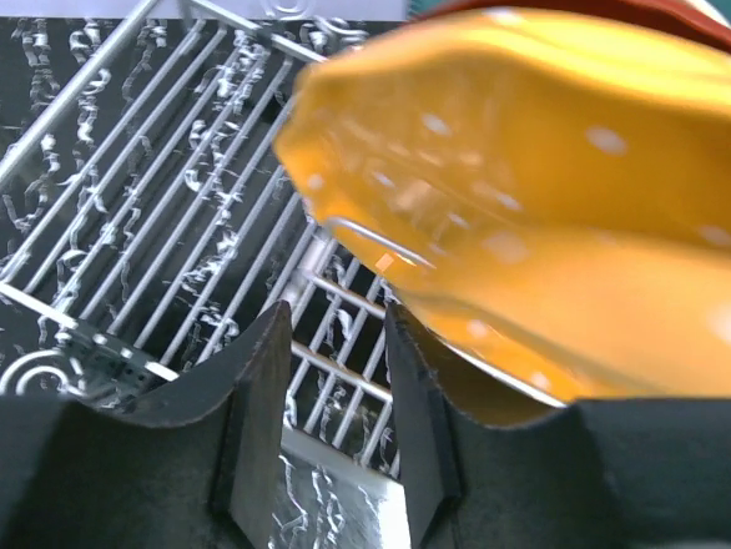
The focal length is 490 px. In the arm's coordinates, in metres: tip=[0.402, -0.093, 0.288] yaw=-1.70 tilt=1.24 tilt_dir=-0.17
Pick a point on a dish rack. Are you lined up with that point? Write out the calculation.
Dish rack: at (140, 221)
Going straight down, the gripper lands at: (303, 395)
Error right in the image ≈ -0.154 m
Error up in the image ≈ 0.146 m
Image right, in the arm's axes = (cos(yaw), sin(yaw)) = (cos(-1.70), sin(-1.70)) = (-0.129, -0.992)
Image up, in the arm's axes = (-sin(yaw), cos(yaw)) = (0.992, -0.129)
Move = error right · image right + error up · image up = -0.154 · (-0.129, -0.992) + 0.146 · (0.992, -0.129) = (0.165, 0.134) m
Target = tip + move = (0.402, -0.093) + (0.165, 0.134) = (0.567, 0.041) m
Length of the move = √(0.165² + 0.134²) = 0.213 m
Lined up (within 0.02 m)? 0.213 ≥ 0.02, so no
